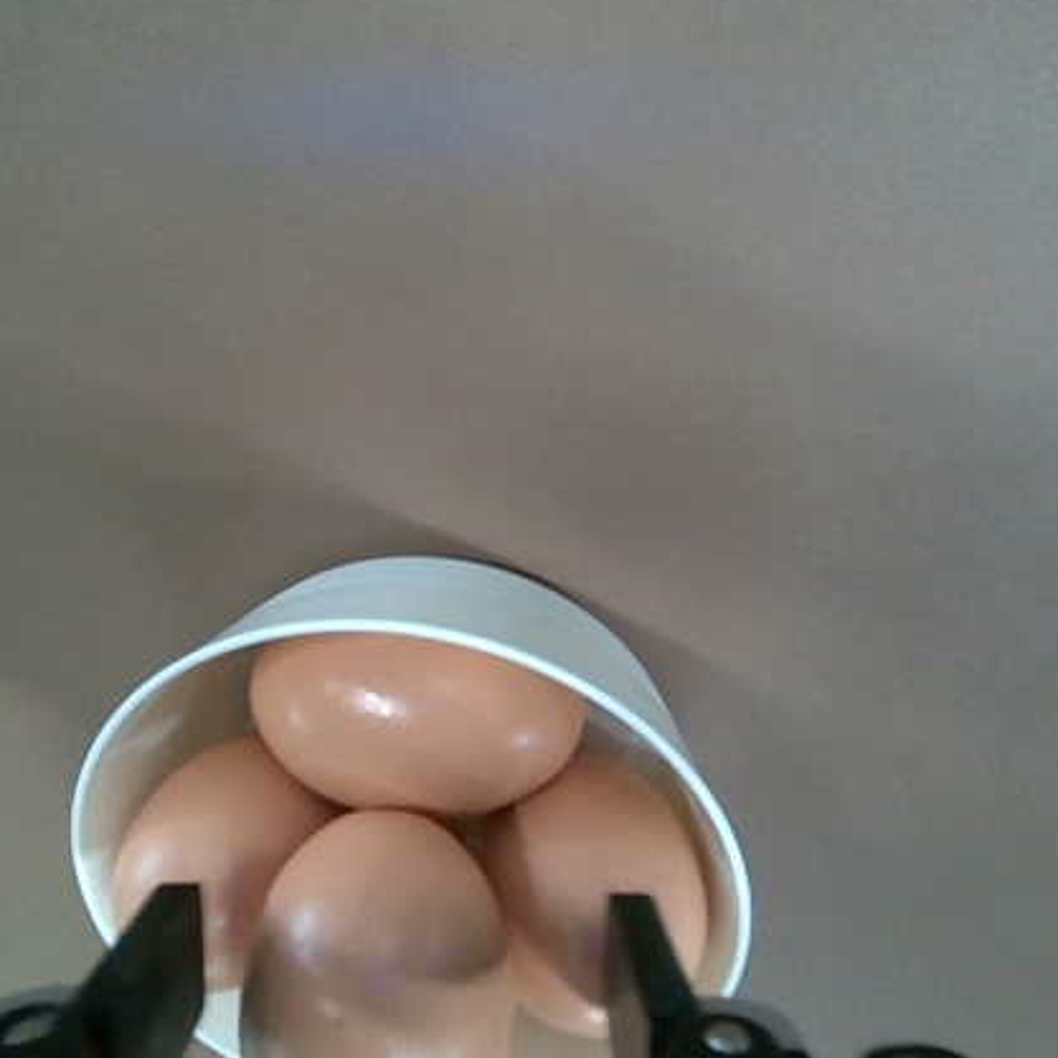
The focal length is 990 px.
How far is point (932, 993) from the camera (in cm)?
22.1
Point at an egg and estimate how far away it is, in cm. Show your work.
Location: (379, 1003)
Opposite edges: (244, 994), (513, 994)
Size in the image = 513 - 244 = 269 px
Physical size ≈ 4.1 cm
Depth = focal length × physical size / size in the image = 990 × 4.1 / 269 = 15.1 cm
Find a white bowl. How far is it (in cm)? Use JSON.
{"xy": [655, 726], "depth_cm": 15.0}
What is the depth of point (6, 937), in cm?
25.5
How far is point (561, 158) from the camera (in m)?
0.151
